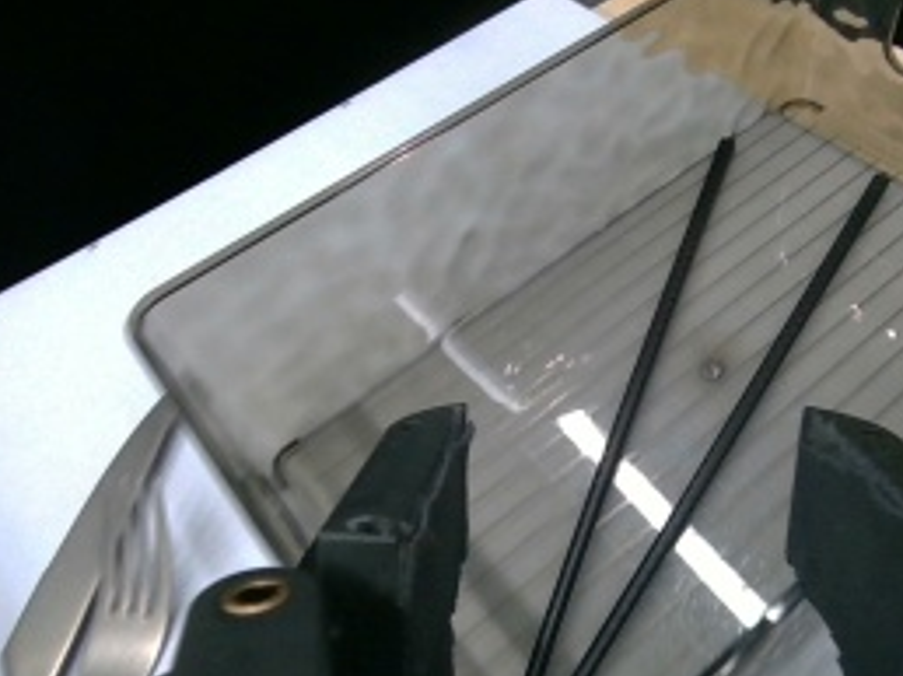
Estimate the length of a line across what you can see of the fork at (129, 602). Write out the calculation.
Physical span ≈ 2.1 cm
Opposite edges: (100, 596), (169, 611)
Span in the image = √((169 − 100)² + (611 − 596)²) = 71 px
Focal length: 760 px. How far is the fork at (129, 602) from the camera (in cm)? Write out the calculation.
Distance from the camera = focal length × physical span / span in the image = 760 × 2.1 / 71 = 22.5 cm
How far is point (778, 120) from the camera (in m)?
0.305
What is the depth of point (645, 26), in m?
0.239
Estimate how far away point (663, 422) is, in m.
0.237
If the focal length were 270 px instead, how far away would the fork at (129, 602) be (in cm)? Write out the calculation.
Distance from the camera = focal length × physical span / span in the image = 270 × 2.1 / 71 = 8.0 cm
